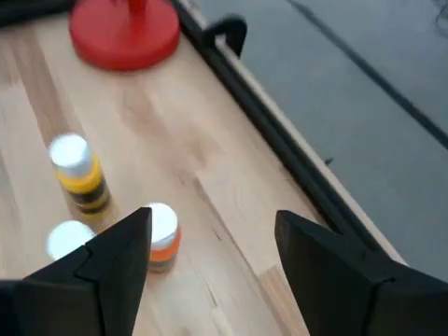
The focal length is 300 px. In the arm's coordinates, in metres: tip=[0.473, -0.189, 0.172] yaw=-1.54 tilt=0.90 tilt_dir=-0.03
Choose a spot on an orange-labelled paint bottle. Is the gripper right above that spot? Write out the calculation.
Orange-labelled paint bottle: pixel (160, 231)
Going straight down, the gripper lands at: (183, 298)
Gap right in the picture ~ -0.021 m
Gap up in the picture ~ 0.025 m
Picture right, in the arm's axes = (cos(yaw), sin(yaw)) = (cos(-1.54), sin(-1.54)) = (0.031, -1.000)
Picture up, in the arm's axes = (-sin(yaw), cos(yaw)) = (1.000, 0.031)
Move = gap right * picture right + gap up * picture up = -0.021 * (0.031, -1.000) + 0.025 * (1.000, 0.031) = (0.024, 0.022) m
Goal = tip + move = (0.473, -0.189) + (0.024, 0.022) = (0.497, -0.167) m
Length of the move = sqrt(0.024**2 + 0.022**2) = 0.033 m
Lined up (within 0.02 m)? 0.033 >= 0.02, so no
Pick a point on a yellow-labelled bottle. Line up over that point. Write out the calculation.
Yellow-labelled bottle: pixel (77, 172)
Going straight down, the gripper lands at: (183, 298)
Gap right in the picture ~ -0.084 m
Gap up in the picture ~ 0.073 m
Picture right, in the arm's axes = (cos(yaw), sin(yaw)) = (cos(-1.54), sin(-1.54)) = (0.031, -1.000)
Picture up, in the arm's axes = (-sin(yaw), cos(yaw)) = (1.000, 0.031)
Move = gap right * picture right + gap up * picture up = -0.084 * (0.031, -1.000) + 0.073 * (1.000, 0.031) = (0.070, 0.086) m
Goal = tip + move = (0.473, -0.189) + (0.070, 0.086) = (0.543, -0.103) m
Length of the move = sqrt(0.070**2 + 0.086**2) = 0.111 m
Lined up before the move (within 0.02 m)? 0.111 >= 0.02, so no
